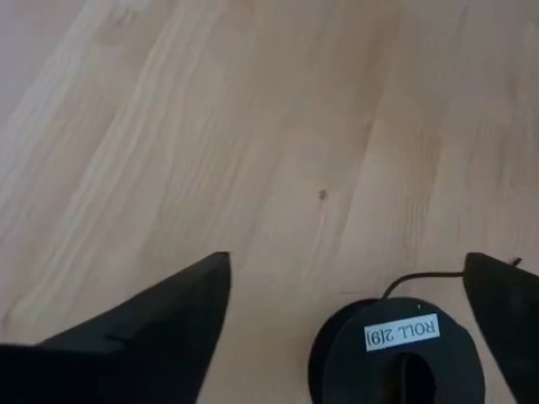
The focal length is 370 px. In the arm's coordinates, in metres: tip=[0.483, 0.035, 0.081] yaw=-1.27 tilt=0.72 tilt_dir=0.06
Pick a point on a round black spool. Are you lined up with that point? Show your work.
Round black spool: at (421, 372)
Going straight down, the gripper lands at: (306, 294)
Gap right in the image ≈ 0.043 m
Gap up in the image ≈ -0.033 m
Image right, in the arm's axes = (cos(yaw), sin(yaw)) = (cos(-1.27), sin(-1.27)) = (0.296, -0.955)
Image up, in the arm's axes = (-sin(yaw), cos(yaw)) = (0.955, 0.296)
Move = gap right × image right + gap up × image up = 0.043 × (0.296, -0.955) + (-0.033) × (0.955, 0.296) = (-0.019, -0.051) m
New position = tip + move = (0.483, 0.035) + (-0.019, -0.051) = (0.464, -0.016) m
Distance to move = √((-0.019)² + (-0.051)²) = 0.054 m
Lined up (within 0.02 m)? 0.054 ≥ 0.02, so no
